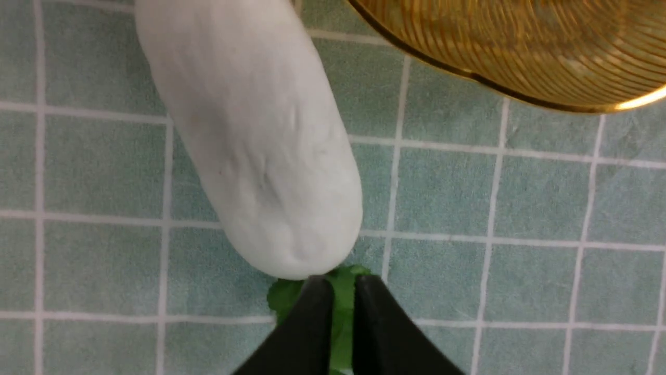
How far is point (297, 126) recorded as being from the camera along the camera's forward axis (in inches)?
5.80

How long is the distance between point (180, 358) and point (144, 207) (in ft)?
0.22

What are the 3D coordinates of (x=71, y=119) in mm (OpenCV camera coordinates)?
(-101, -29, 182)

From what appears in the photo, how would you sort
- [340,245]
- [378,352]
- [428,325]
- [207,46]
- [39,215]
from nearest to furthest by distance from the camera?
[378,352] < [207,46] < [340,245] < [39,215] < [428,325]

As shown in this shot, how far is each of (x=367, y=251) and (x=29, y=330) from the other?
14.2 cm

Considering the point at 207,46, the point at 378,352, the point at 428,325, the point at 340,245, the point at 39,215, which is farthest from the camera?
the point at 428,325

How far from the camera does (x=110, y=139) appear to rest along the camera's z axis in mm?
185

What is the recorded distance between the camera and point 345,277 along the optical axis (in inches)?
7.34

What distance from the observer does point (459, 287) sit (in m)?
0.22

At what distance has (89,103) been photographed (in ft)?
0.60

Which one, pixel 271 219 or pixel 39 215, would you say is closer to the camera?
pixel 271 219

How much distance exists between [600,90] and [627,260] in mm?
94

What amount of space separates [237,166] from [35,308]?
0.369 ft

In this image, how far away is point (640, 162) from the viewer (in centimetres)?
22.4

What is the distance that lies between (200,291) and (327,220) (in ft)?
0.25

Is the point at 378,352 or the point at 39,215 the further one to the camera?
the point at 39,215

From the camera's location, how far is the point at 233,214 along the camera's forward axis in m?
0.15

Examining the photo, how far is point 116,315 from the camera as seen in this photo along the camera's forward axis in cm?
19.5

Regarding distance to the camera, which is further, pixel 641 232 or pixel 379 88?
pixel 641 232

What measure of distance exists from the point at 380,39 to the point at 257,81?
0.07 metres

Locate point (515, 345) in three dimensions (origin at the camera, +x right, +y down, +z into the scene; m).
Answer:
(0.087, 0.073, 0.226)

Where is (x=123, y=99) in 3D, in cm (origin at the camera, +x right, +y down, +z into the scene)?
(-8.2, -3.7, 18.4)

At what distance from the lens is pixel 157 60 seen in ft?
0.48
